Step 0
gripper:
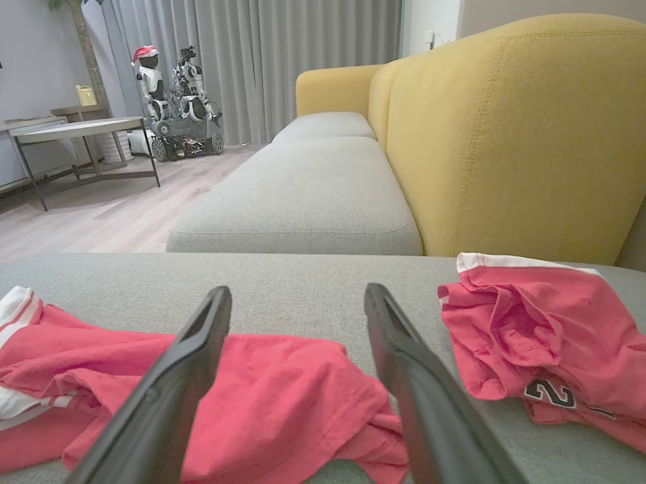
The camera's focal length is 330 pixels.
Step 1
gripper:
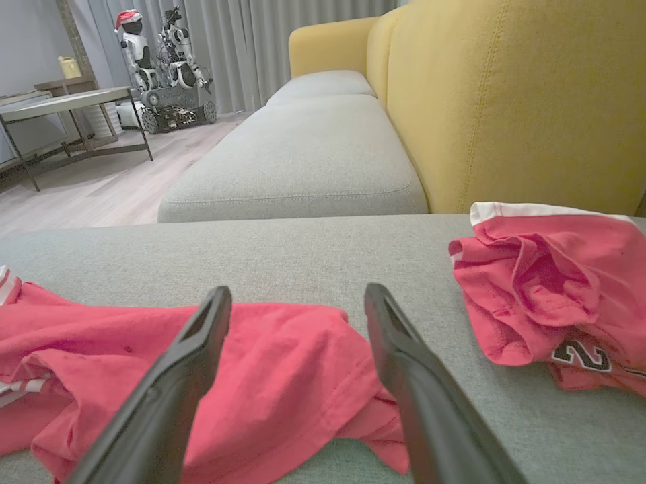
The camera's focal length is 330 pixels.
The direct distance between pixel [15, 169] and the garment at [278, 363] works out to 126.7 inches.
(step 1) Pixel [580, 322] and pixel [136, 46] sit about 157.3 inches from each other.
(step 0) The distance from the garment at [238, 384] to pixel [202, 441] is 1.7 inches.
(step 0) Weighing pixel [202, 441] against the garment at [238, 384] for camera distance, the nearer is pixel [202, 441].
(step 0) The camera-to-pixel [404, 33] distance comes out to 122.0 inches.
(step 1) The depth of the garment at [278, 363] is 7.5 inches.
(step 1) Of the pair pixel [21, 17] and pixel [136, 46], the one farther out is pixel [136, 46].
